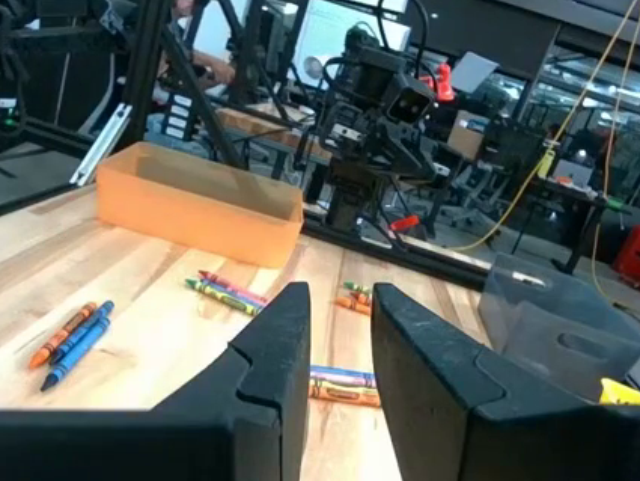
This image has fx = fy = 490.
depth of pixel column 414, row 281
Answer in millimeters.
730 mm
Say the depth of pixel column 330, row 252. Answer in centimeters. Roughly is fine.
73 cm
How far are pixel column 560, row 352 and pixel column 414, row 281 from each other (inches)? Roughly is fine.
9 in
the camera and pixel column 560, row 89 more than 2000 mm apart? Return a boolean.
true
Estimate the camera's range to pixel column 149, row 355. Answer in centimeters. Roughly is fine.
38 cm
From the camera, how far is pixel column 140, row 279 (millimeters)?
478 mm
